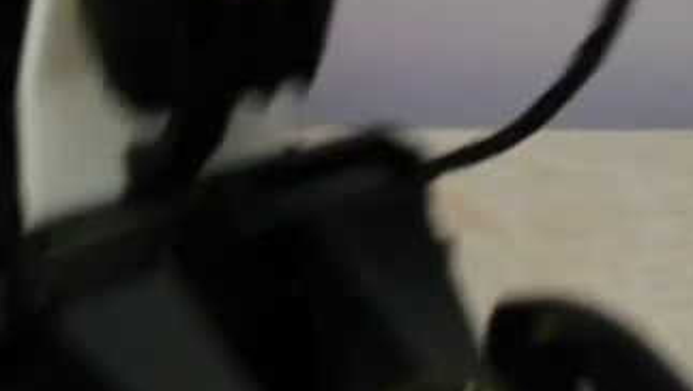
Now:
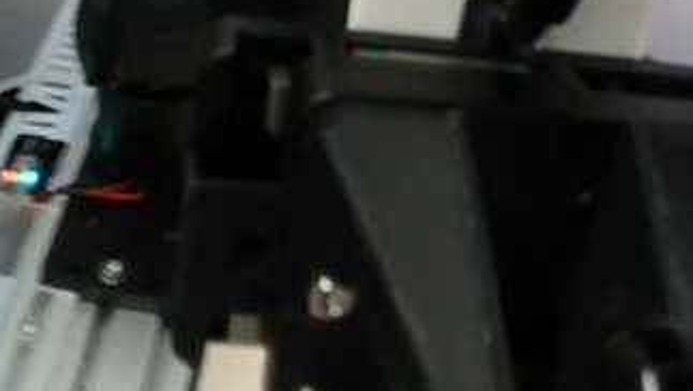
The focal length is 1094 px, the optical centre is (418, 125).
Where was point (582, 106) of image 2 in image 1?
moved
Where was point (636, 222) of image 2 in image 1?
moved
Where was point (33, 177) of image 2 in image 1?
out of view
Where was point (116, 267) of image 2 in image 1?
out of view
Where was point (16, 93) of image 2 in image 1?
out of view
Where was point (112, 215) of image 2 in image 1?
out of view
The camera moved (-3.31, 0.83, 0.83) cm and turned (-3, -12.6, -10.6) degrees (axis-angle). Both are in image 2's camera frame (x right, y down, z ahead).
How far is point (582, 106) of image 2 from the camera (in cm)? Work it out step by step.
Same point in image 1: it moved, so can't triangulate
Depth ~ 16.2 cm
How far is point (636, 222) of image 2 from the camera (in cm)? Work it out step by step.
Same point in image 1: it moved, so can't triangulate
Depth ~ 15.1 cm
